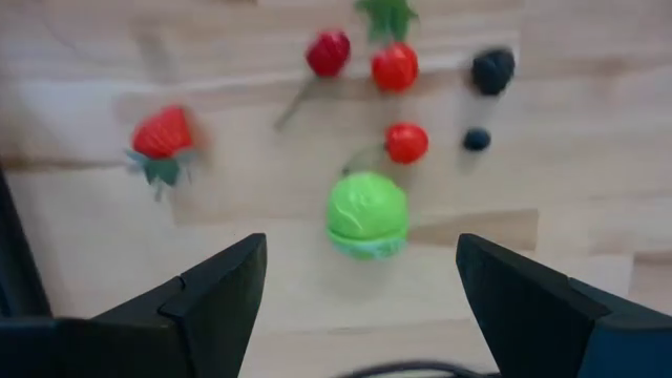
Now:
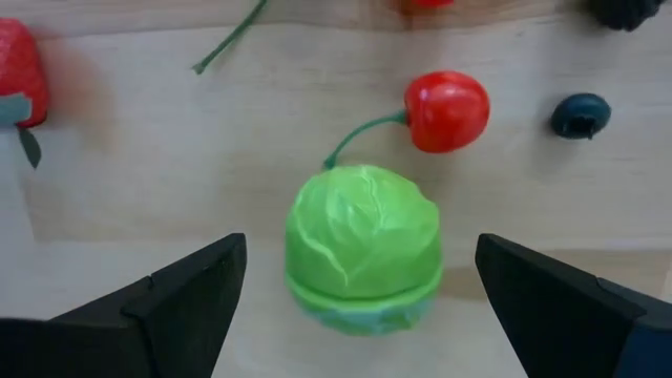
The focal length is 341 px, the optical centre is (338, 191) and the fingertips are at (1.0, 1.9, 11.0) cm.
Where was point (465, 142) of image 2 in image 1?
[417, 157]
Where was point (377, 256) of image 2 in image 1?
[374, 217]
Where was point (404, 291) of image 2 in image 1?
[388, 233]
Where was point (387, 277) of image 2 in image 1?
[380, 226]
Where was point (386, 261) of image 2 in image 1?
[379, 219]
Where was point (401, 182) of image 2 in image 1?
[384, 180]
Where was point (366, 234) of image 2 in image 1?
[369, 207]
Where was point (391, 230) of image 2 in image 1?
[380, 204]
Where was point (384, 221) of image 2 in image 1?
[377, 200]
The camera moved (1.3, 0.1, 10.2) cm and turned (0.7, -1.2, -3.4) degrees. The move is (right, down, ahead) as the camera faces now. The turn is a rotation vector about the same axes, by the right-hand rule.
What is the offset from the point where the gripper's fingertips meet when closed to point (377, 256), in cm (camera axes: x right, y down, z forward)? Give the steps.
In image 1: (374, 217)
Lens distortion: small
Corrected for the turn = (374, 217) rotated by (-0.7, 1.2, 3.4) degrees = (380, 224)
Shift in y = 224 - 256 = -32 px
Pixels from centre = 224 - 191 = 33 px
Depth = (focal length × move down - pixels from centre × move ahead) / shift = (341 × 0.1 - 33 × 10.2) / (-32) = (34.1 - 336.6) / (-32) = -302.5 / (-32) = 9.5 cm
Right of the camera = (x - centre x) × depth / focal length = (377 - 338) × 9.5 / 341 = 1.1 cm
Down from the camera = (y - centre y) × depth / focal length = (256 - 191) × 9.5 / 341 = 1.8 cm
Offset = (right, down, depth) - fingertips = (1.1, 1.8, 9.5) - (1.0, 1.9, 11.0) = (0.1, -0.1, -1.5) cm
Would the fingertips close on that exact spot? yes
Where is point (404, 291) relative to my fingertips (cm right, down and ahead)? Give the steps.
In image 1: (388, 233)
Lens distortion: small
Corrected for the turn = (388, 233) rotated by (-0.7, 1.2, 3.4) degrees = (393, 240)
Shift in y = 240 - 291 = -51 px
Pixels from centre = 240 - 191 = 49 px
Depth = (focal length × move down - pixels from centre × move ahead) / shift = (341 × 0.1 - 49 × 10.2) / (-51) = (34.1 - 499.8) / (-51) = -465.7 / (-51) = 9.1 cm
Right of the camera = (x - centre x) × depth / focal length = (404 - 338) × 9.1 / 341 = 1.8 cm
Down from the camera = (y - centre y) × depth / focal length = (291 - 191) × 9.1 / 341 = 2.7 cm
Offset = (right, down, depth) - fingertips = (1.8, 2.7, 9.1) - (1.0, 1.9, 11.0) = (0.8, 0.8, -1.9) cm
Would the fingertips close on that exact spot? yes
